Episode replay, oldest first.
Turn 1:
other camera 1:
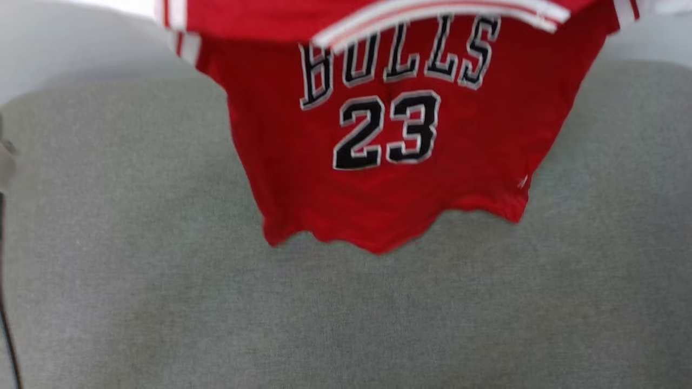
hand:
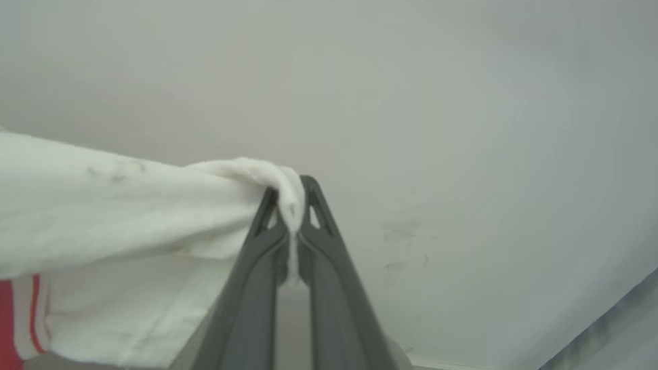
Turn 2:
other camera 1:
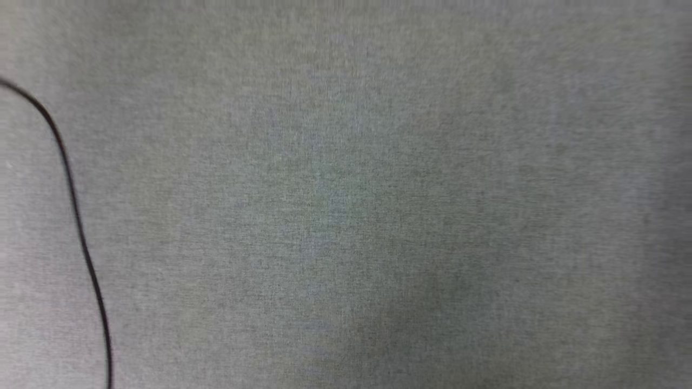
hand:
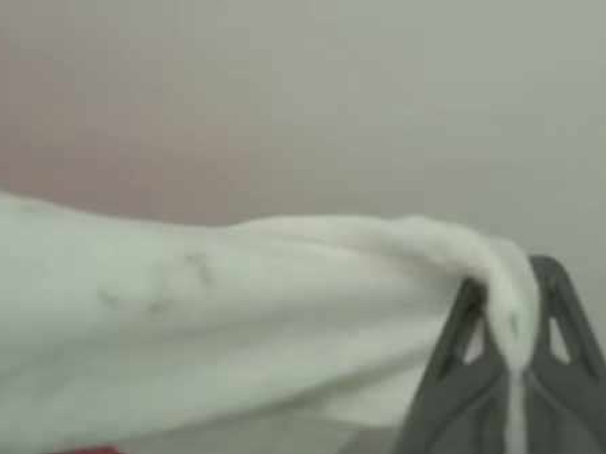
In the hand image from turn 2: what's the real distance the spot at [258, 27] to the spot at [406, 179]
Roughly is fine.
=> ~8 cm
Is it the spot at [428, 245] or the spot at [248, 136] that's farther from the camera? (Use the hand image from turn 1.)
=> The spot at [428, 245] lies farther out.
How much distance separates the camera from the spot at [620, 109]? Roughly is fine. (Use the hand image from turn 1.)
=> Roughly 51 cm from the viewpoint.
